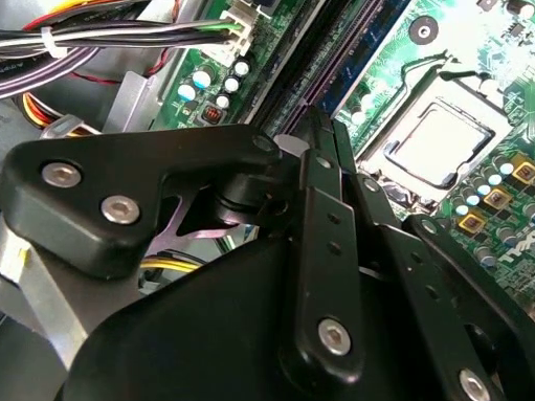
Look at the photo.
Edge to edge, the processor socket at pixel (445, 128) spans 5.5cm.
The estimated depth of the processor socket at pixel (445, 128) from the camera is 18.8cm.
